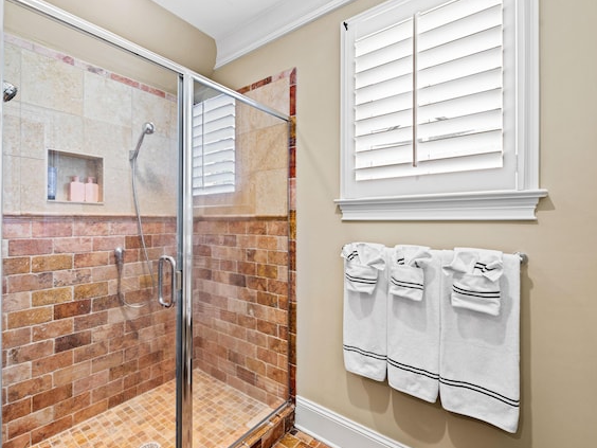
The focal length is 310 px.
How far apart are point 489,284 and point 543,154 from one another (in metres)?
0.49

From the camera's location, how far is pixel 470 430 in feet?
4.03

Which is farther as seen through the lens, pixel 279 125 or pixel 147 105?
pixel 279 125

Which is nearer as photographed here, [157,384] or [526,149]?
[526,149]

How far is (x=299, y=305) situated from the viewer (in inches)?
67.4

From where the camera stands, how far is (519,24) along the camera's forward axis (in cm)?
112

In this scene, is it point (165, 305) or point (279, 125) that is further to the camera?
point (279, 125)

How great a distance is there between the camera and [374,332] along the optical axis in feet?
4.55

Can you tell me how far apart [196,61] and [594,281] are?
2.29m

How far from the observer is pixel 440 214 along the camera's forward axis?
4.21 ft

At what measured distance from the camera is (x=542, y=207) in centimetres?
111

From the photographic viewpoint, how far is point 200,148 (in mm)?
1283

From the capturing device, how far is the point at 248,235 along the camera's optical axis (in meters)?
1.53

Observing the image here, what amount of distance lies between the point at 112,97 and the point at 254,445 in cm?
167

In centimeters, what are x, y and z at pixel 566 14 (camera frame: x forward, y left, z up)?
(107, -89, 70)

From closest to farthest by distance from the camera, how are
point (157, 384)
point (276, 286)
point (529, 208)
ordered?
1. point (529, 208)
2. point (157, 384)
3. point (276, 286)

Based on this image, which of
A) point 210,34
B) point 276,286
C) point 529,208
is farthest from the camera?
point 210,34

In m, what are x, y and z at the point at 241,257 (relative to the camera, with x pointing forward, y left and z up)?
(1.50, 0.28, -0.17)

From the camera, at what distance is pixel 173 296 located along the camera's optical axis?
1.25 meters

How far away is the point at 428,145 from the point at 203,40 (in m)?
1.65

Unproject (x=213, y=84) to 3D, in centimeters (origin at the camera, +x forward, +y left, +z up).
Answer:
(133, 38, 61)

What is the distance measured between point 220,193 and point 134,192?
36 centimetres

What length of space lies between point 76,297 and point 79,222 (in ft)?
1.03
